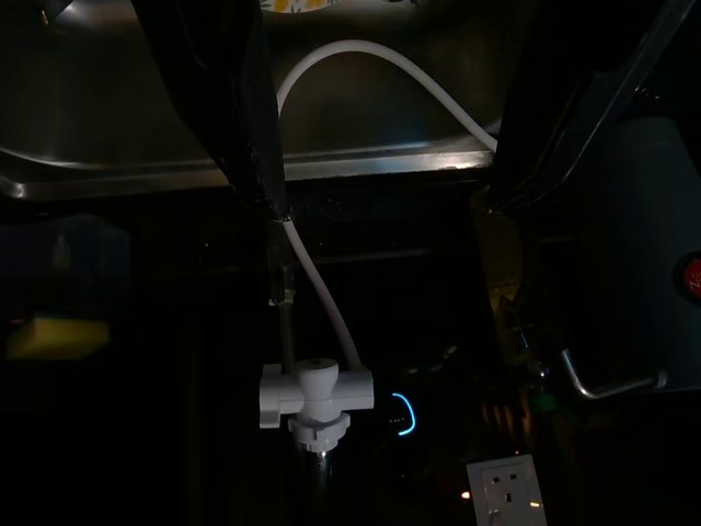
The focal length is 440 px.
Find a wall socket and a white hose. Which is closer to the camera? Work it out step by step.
Wall socket: pixel (507, 499), depth ≈ 50.4 cm
White hose: pixel (344, 46), depth ≈ 45.5 cm
Compare the depths: 45.5 < 50.4
Answer: white hose
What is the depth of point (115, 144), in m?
0.448
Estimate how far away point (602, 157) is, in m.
0.406
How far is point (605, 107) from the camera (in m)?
0.069
